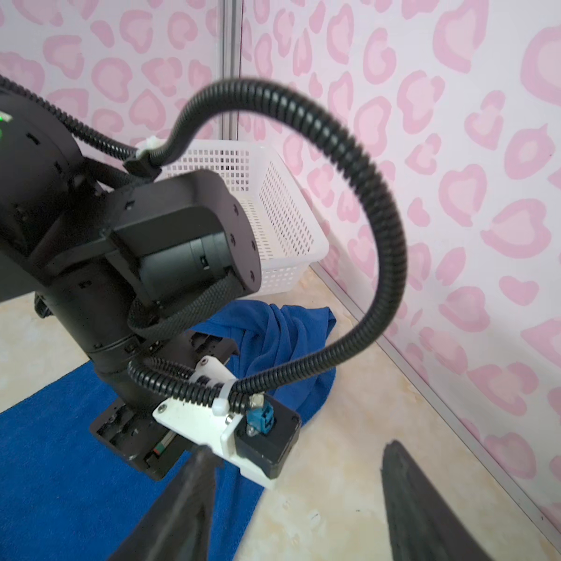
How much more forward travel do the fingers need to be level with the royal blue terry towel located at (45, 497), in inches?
Roughly 4.8 in.

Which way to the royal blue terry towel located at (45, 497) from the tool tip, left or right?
Left, I think.

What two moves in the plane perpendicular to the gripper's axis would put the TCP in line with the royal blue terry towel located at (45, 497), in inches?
It's 9.4 in left and 8.7 in down.

